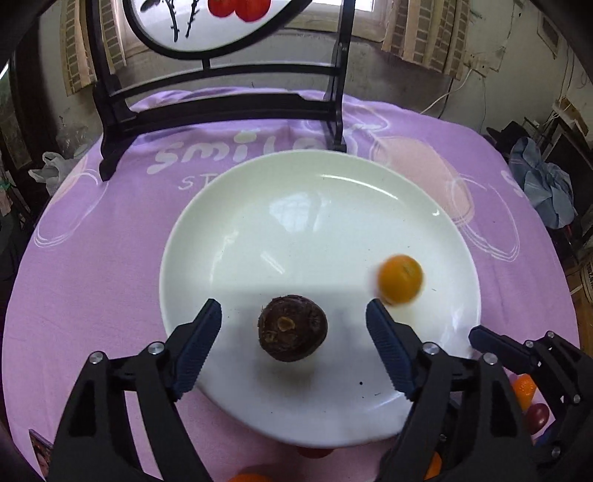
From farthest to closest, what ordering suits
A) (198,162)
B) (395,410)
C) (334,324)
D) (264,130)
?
(264,130)
(198,162)
(334,324)
(395,410)

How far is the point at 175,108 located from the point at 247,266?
266mm

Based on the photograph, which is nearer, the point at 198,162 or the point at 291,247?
the point at 291,247

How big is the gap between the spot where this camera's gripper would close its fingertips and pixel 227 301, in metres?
0.059

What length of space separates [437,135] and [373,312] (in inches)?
15.48

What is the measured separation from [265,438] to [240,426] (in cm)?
1.9

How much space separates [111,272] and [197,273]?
101 millimetres

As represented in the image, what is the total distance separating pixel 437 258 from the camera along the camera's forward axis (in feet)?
0.616

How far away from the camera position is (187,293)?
0.148m

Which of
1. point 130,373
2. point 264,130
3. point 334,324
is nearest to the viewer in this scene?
point 130,373

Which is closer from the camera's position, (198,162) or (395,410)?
(395,410)

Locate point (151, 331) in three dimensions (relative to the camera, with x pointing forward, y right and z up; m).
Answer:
(0.147, -0.112, -0.069)

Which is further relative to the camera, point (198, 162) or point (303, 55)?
point (303, 55)

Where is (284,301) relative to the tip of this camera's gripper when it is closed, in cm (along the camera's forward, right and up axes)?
(1.0, -0.5, -0.2)

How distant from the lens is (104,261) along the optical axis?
0.172 metres

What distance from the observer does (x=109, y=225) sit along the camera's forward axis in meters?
0.195

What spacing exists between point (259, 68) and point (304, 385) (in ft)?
1.077

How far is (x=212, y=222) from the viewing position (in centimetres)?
18.7

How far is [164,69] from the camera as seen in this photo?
0.608 metres

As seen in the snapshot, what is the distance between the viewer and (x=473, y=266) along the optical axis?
6.14 inches

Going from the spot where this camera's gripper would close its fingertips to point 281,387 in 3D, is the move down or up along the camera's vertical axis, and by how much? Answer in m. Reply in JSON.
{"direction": "down", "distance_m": 0.059}

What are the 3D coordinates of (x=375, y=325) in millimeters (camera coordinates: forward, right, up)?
(100, 40, -39)

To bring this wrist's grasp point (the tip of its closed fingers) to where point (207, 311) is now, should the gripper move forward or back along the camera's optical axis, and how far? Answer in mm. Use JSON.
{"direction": "back", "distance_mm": 31}

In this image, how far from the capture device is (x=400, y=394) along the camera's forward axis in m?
0.118

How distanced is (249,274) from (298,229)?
0.060m

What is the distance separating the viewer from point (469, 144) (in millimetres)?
328

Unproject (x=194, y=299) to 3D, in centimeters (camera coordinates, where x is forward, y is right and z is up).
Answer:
(15.1, -7.2, -4.0)
